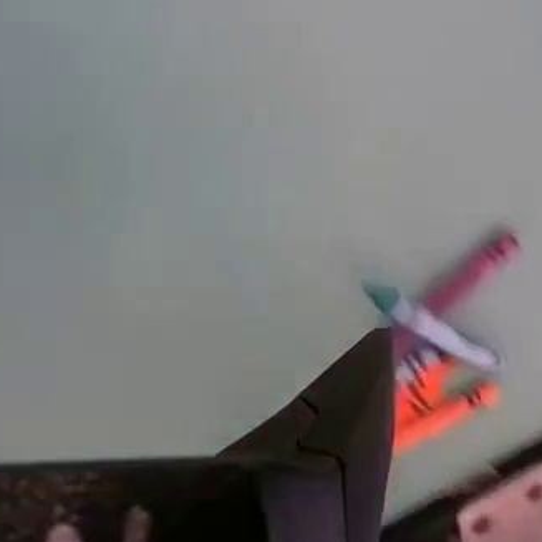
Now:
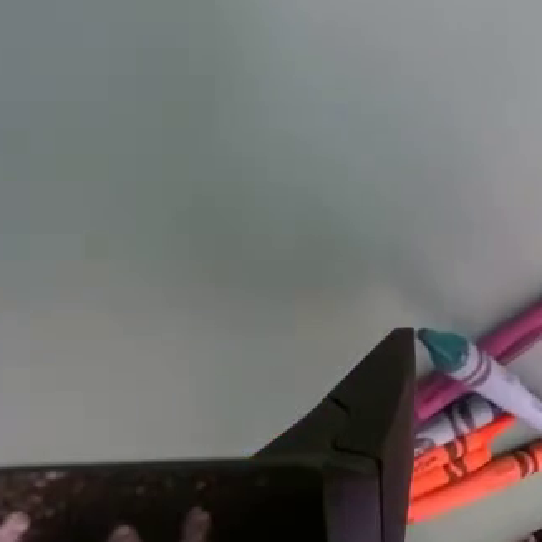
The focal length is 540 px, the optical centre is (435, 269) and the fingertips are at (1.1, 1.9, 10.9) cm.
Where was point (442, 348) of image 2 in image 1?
[383, 298]
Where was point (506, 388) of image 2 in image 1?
[441, 332]
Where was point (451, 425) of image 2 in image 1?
[409, 366]
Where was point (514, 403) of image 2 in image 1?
[450, 344]
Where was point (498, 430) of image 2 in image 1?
[445, 370]
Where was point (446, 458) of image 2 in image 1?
[411, 395]
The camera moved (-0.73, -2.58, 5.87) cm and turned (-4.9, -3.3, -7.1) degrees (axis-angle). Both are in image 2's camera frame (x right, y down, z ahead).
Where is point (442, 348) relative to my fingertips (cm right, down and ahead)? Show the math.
Match in image 1: (383, 298)
Lens distortion: small
Corrected for the turn = (383, 298) rotated by (4.9, 3.3, 7.1) degrees = (414, 247)
Disparity in y = 247 - 348 = -101 px
Pixels from centre = 247 - 269 = -22 px
Depth = (focal length * move down - pixels from centre * move ahead) / disparity = (540 * (-2.58) - (-22) * 5.87) / (-101) = (-1393.2 - (-129.14)) / (-101) = -1264.06 / (-101) = 12.5 cm
Right of the camera = (x - centre x) * depth / focal length = (442 - 435) * 12.5 / 540 = 0.2 cm
Down from the camera = (y - centre y) * depth / focal length = (348 - 269) * 12.5 / 540 = 1.8 cm
From the fingertips = (right, down, depth) - fingertips = (0.2, 1.8, 12.5) - (1.1, 1.9, 10.9) = (-0.9, -0.1, 1.6) cm
Would the fingertips close on that exact spot? maybe
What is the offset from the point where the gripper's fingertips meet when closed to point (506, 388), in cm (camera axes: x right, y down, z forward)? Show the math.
Match in image 1: (441, 332)
Lens distortion: small
Corrected for the turn = (441, 332) rotated by (4.9, 3.3, 7.1) degrees = (467, 288)
Disparity in y = 288 - 388 = -100 px
Pixels from centre = 288 - 269 = 19 px
Depth = (focal length * move down - pixels from centre * move ahead) / disparity = (540 * (-2.58) - 19 * 5.87) / (-100) = (-1393.2 - 111.53) / (-100) = -1504.73 / (-100) = 15.0 cm
Right of the camera = (x - centre x) * depth / focal length = (506 - 435) * 15.0 / 540 = 2.0 cm
Down from the camera = (y - centre y) * depth / focal length = (388 - 269) * 15.0 / 540 = 3.3 cm
From the fingertips = (right, down, depth) - fingertips = (2.0, 3.3, 15.0) - (1.1, 1.9, 10.9) = (0.9, 1.4, 4.1) cm
Would the fingertips close on that exact spot? no
